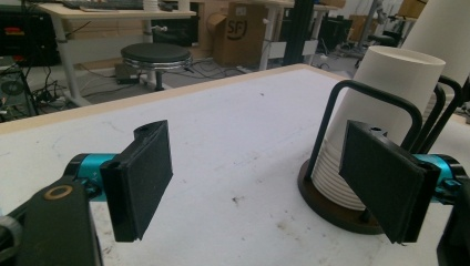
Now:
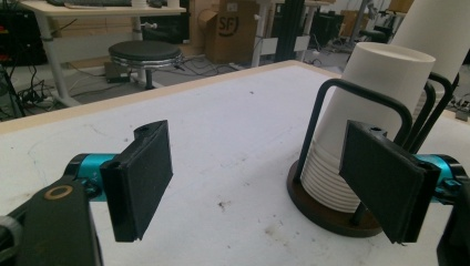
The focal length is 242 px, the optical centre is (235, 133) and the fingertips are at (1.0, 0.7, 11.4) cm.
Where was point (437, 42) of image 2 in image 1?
[447, 47]
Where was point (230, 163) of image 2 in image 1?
[242, 161]
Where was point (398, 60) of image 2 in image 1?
[409, 63]
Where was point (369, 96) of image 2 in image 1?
[381, 97]
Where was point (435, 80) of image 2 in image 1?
[445, 83]
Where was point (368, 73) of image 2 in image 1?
[380, 75]
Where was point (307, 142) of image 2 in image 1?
[319, 141]
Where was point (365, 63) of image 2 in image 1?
[377, 66]
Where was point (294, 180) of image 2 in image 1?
[305, 178]
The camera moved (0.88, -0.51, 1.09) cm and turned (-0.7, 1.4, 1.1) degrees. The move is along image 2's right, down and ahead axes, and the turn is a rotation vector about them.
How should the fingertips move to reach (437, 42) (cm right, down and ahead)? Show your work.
Match in image 1: (447, 47)
Lens distortion: small
Without the rotation = (447, 47) rotated by (0.7, -1.4, -1.1) degrees = (436, 42)
Disparity in x = 436 − 437 = -1 px, too small to triangulate
Depth ≈ 21.4 cm
Right of the camera ≈ 18.1 cm
Down from the camera ≈ -8.1 cm
From the fingertips = (right, down, depth) − fingertips = (18.1, -8.1, 21.4) − (1.0, 0.7, 11.4) = (17.1, -8.8, 10.0) cm
Would closing now pinch that exact spot? no
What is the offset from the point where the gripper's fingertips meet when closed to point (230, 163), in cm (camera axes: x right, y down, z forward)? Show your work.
Match in image 1: (242, 161)
Lens distortion: small
Without the rotation = (242, 161) rotated by (0.7, -1.4, -1.1) degrees = (237, 158)
Disparity in x = 237 − 230 = 7 px, too small to triangulate
Depth ≈ 28.5 cm
Right of the camera = (x − centre x) × depth ÷ focal length = (230 − 235) × 28.5 ÷ 242 = -0.6 cm
Down from the camera = (y − centre y) × depth ÷ focal length = (163 − 133) × 28.5 ÷ 242 = 3.5 cm
From the fingertips = (right, down, depth) − fingertips = (-0.6, 3.5, 28.5) − (1.0, 0.7, 11.4) = (-1.6, 2.8, 17.1) cm
Would closing now pinch that exact spot? no
